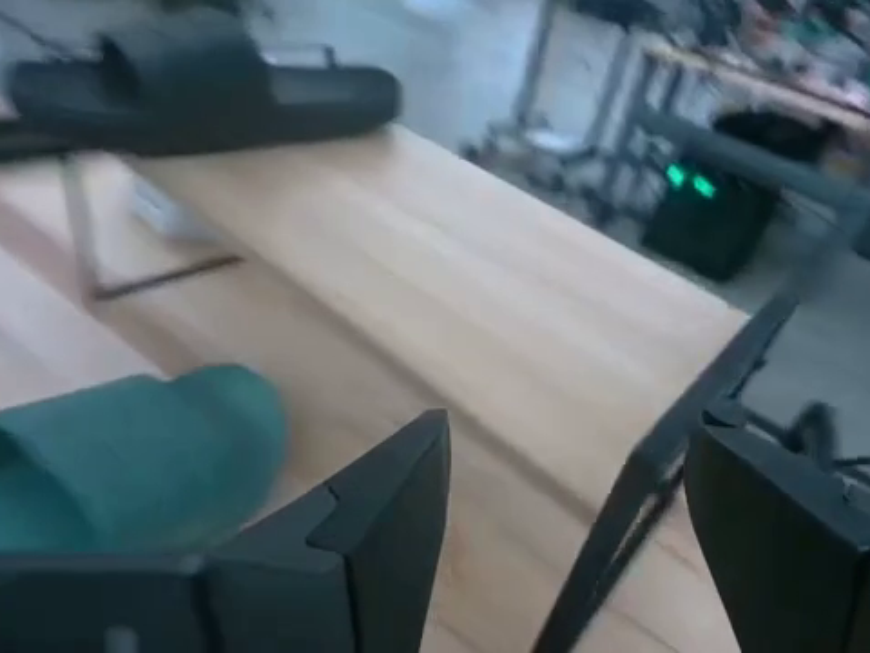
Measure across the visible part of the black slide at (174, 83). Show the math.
True span ≈ 21.6 cm
Edges: (12, 101), (340, 65)
Span in the image = √((340 − 12)² + (101 − 65)²) = 330 px
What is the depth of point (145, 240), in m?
0.512
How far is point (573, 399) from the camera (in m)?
0.247
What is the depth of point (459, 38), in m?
4.060
